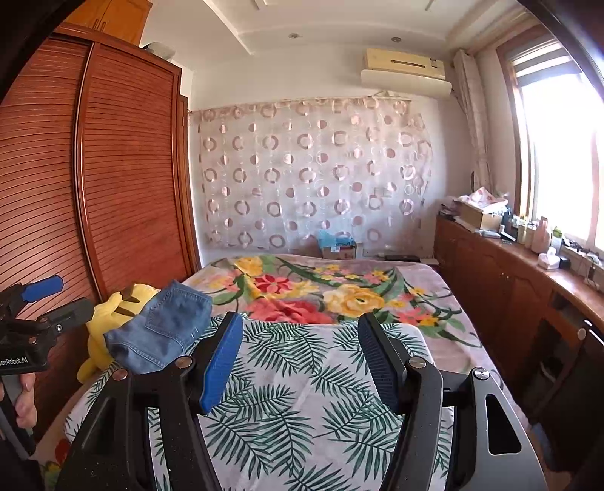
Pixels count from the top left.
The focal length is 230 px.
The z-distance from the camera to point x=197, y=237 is 231 cm.
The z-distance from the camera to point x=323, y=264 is 150 cm.
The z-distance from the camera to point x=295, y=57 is 160 cm.
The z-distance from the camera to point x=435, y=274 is 129 cm.
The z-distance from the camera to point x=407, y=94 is 162 cm.
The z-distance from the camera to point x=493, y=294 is 112 cm.
